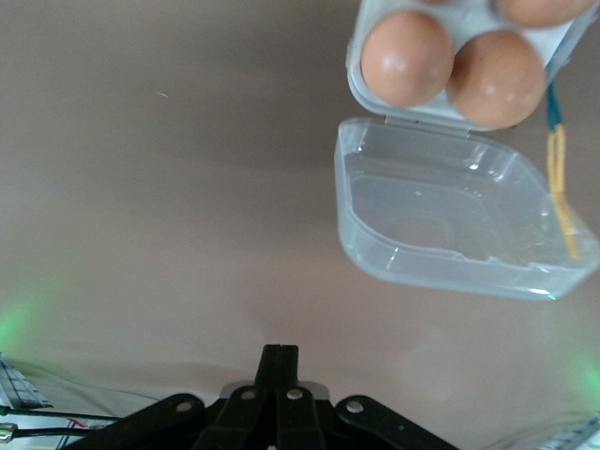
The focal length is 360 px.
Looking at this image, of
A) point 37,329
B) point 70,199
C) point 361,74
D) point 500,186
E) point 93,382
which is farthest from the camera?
point 93,382

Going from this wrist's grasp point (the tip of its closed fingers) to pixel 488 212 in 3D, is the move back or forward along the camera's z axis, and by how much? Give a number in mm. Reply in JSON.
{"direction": "forward", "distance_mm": 43}

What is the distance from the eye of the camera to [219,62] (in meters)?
0.21

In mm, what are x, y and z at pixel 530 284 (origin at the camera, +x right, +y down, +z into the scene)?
(93, 23, 147)

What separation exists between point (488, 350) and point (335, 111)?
0.36 metres

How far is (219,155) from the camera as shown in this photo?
25.6 centimetres

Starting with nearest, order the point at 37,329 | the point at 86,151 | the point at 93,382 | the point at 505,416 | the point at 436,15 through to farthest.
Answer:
the point at 436,15 → the point at 86,151 → the point at 37,329 → the point at 93,382 → the point at 505,416

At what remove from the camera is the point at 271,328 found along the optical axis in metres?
0.41

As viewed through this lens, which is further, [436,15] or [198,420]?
[436,15]

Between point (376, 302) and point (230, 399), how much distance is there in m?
0.27

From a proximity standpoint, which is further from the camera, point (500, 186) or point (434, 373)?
point (434, 373)

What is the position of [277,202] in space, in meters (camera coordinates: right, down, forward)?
(-0.019, -0.021, 0.284)

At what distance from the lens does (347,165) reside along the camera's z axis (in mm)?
199

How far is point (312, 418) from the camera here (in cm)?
10.2

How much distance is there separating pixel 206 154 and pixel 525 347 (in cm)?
41.8

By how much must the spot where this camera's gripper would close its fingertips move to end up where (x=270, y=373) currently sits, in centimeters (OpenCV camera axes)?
(-0.2, -0.9, -3.1)

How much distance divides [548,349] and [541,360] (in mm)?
27

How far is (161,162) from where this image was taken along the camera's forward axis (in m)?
0.26

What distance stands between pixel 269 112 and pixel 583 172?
22.3 centimetres

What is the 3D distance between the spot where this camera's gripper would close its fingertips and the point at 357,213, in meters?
0.09

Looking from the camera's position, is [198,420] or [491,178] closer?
[198,420]

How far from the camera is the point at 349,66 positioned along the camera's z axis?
18.9 cm

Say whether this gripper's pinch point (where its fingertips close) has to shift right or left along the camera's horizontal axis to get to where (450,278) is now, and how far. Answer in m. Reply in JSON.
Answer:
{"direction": "right", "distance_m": 0.069}

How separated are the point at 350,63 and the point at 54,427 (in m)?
0.71

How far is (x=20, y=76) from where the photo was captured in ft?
0.72

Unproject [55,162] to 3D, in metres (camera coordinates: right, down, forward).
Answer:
(-0.180, -0.048, 0.263)

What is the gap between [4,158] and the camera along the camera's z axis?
0.859ft
